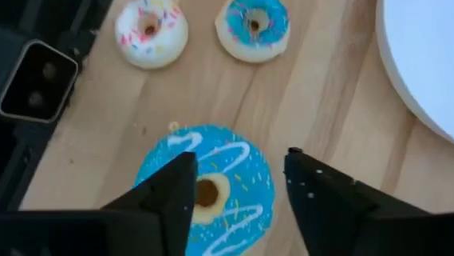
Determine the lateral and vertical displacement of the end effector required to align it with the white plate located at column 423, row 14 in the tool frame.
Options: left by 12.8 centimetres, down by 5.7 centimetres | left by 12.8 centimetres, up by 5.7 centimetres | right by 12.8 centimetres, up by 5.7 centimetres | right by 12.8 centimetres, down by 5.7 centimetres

right by 12.8 centimetres, up by 5.7 centimetres

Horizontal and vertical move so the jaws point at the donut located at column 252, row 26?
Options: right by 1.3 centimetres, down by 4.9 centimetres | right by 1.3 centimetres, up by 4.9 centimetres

right by 1.3 centimetres, up by 4.9 centimetres

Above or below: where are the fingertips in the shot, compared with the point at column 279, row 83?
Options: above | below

below

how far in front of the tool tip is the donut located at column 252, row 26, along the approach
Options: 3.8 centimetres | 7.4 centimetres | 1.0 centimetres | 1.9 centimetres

7.4 centimetres

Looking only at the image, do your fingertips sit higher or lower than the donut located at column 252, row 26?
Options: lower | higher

lower

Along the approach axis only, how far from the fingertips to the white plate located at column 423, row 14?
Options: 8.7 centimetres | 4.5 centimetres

8.7 centimetres

